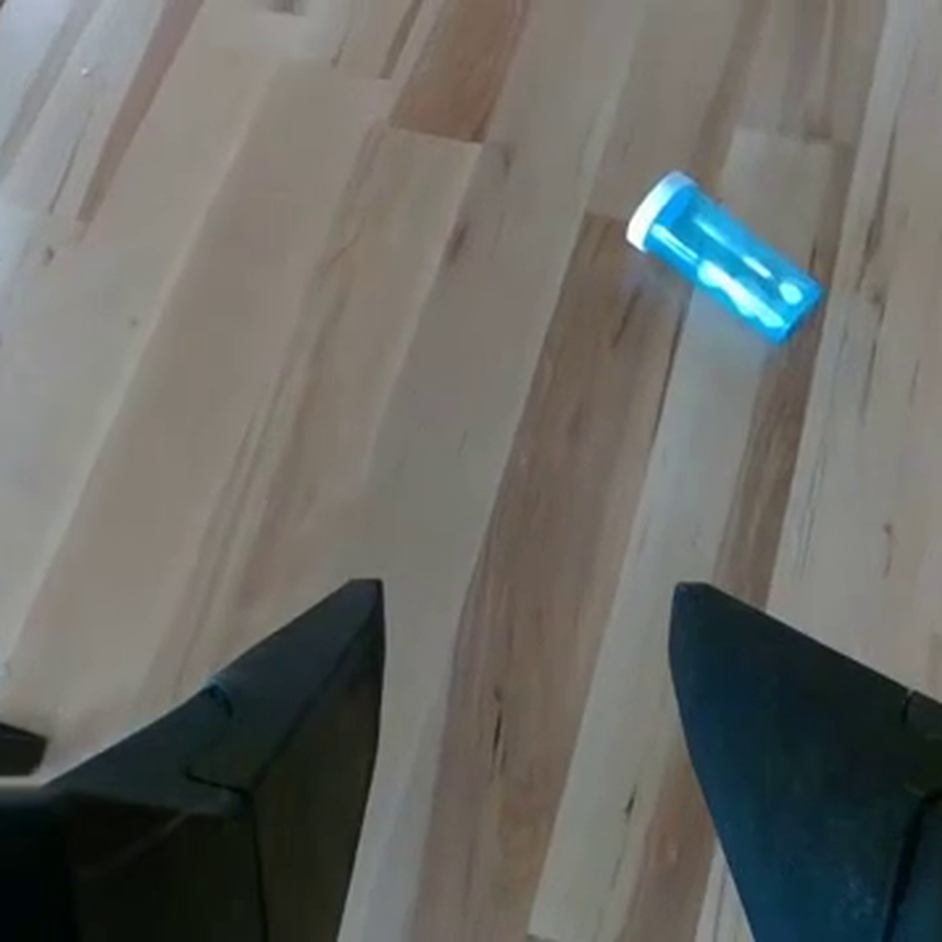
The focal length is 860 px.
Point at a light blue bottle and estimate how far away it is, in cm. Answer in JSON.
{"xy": [685, 230], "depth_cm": 27.9}
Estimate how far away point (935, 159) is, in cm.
30.1
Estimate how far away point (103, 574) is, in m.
0.28
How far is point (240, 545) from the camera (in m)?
0.28
